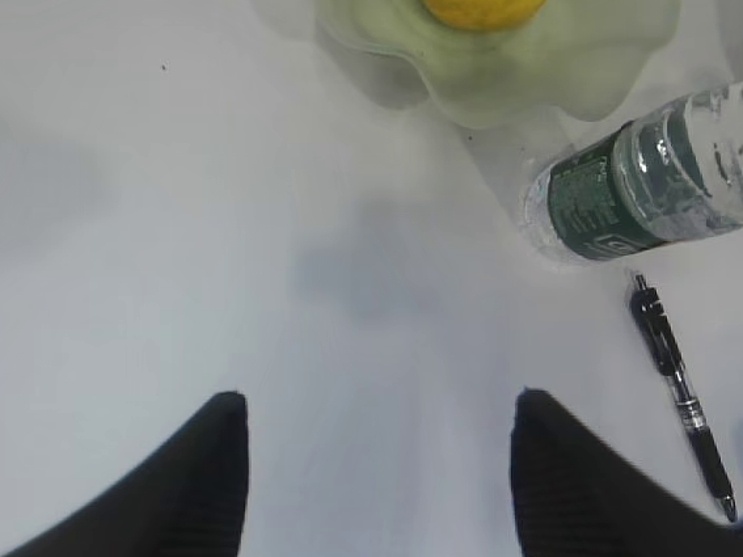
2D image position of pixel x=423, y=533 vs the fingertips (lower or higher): Lower.
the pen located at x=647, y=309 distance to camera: 367 mm.
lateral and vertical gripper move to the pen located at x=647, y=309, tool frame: 154 mm right, 81 mm down.
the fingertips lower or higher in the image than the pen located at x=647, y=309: Lower.
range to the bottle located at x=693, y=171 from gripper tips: 197 mm.
